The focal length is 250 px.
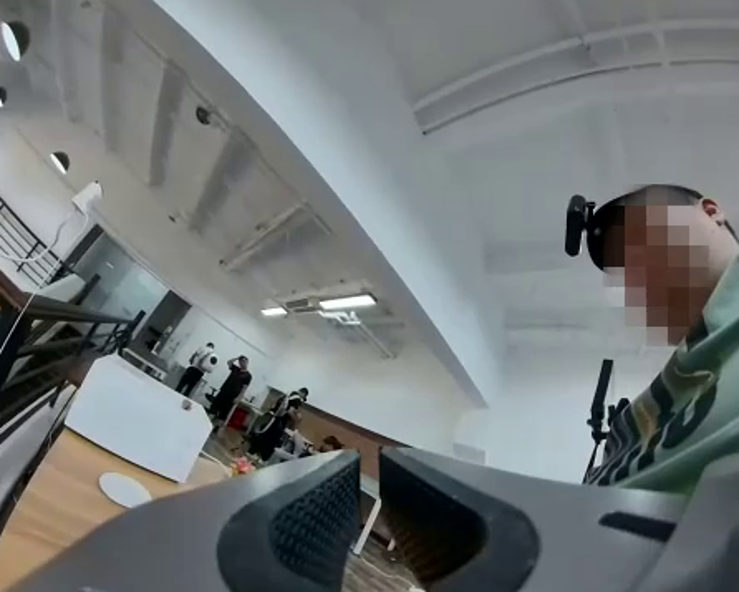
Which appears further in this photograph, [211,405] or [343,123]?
[211,405]

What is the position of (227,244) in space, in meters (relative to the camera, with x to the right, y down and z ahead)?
(-3.232, -1.233, 5.271)

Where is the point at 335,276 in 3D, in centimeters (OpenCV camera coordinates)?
(-58.3, -34.7, 428.8)

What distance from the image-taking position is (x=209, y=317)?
574.2 centimetres

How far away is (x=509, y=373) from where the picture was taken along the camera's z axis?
289.0 centimetres

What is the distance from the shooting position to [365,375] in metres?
4.528

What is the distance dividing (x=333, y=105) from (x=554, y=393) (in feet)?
11.234

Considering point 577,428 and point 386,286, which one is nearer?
point 386,286

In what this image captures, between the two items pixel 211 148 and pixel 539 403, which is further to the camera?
pixel 211 148

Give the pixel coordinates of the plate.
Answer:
(128, 486)

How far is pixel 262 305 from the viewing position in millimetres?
6611

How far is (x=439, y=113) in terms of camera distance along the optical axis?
176.2 centimetres

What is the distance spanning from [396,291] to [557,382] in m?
2.442

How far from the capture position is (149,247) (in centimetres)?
495.2

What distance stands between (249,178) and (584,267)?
4.318 m

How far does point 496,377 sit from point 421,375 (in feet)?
4.304

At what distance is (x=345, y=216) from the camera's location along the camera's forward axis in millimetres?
1299

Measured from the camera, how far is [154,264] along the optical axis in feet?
16.504
